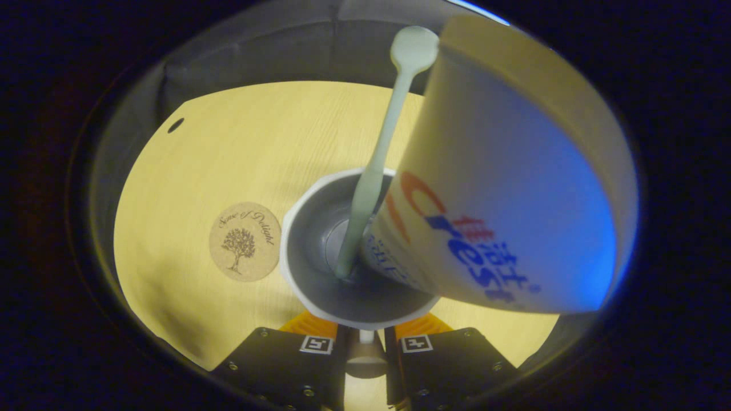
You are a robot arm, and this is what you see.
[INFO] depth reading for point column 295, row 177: 19.5 centimetres
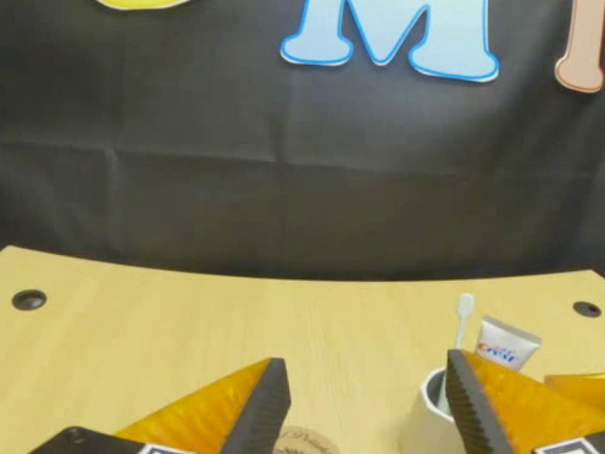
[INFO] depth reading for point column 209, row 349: 49.3 centimetres
